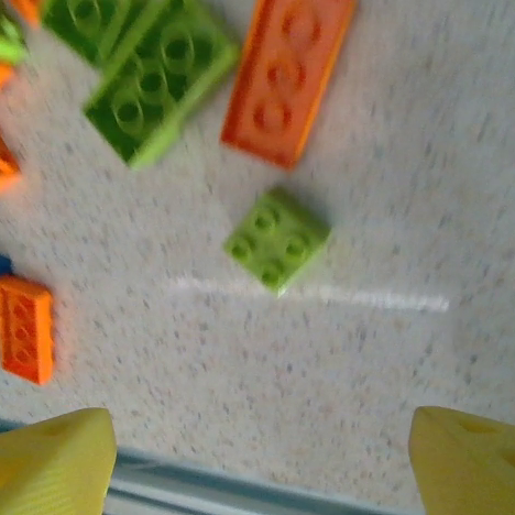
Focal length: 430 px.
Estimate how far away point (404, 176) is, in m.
0.165
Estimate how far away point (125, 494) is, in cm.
29.8
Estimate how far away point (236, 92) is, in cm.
16.0
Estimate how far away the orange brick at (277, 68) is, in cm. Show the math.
Real size ≈ 3.3 cm
Opposite edges: (242, 56), (326, 87)
Size in the image = √((326 − 242)² + (87 − 56)²) = 90 px
Depth = focal length × real size / size in the image = 430 × 3.3 / 90 = 15.8 cm
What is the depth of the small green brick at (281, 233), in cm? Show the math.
Real size ≈ 3.5 cm
Opposite edges: (250, 272), (305, 206)
Size in the image = √((305 − 250)² + (272 − 206)²) = 86 px
Depth = focal length × real size / size in the image = 430 × 3.5 / 86 = 17.5 cm
